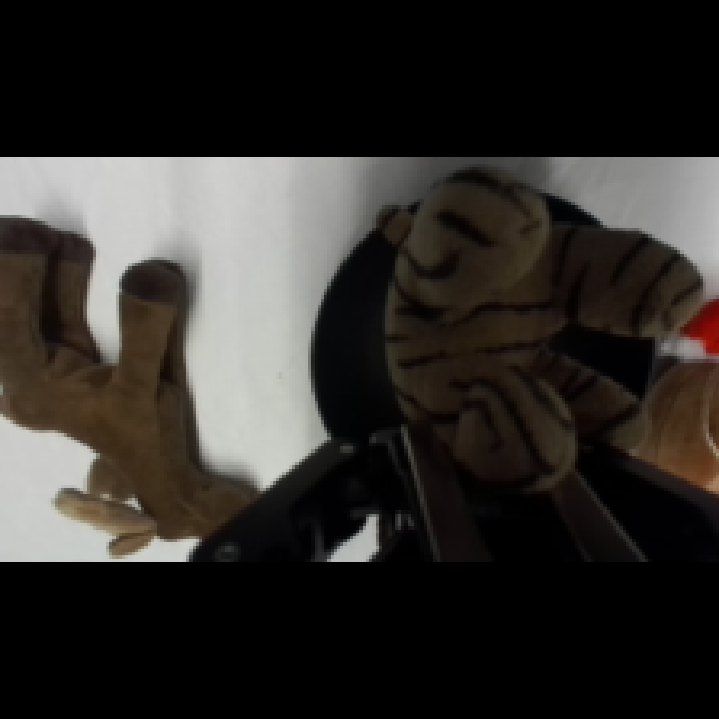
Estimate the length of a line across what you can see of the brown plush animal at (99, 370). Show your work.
True size ~ 19.1 cm
Endpoints: (52, 229), (155, 533)
Apparent size = sqrt((155 - 52)**2 + (533 - 229)**2) = 321 px
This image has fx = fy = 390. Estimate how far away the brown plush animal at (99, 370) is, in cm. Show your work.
Depth = focal length * true size / apparent size = 390 * 19.1 / 321 = 23.2 cm
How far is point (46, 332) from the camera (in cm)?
23.9
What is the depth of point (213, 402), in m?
0.274
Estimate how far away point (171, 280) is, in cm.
22.5
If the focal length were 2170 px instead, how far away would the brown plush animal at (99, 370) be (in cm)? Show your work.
Depth = focal length * true size / apparent size = 2170 * 19.1 / 321 = 129.1 cm
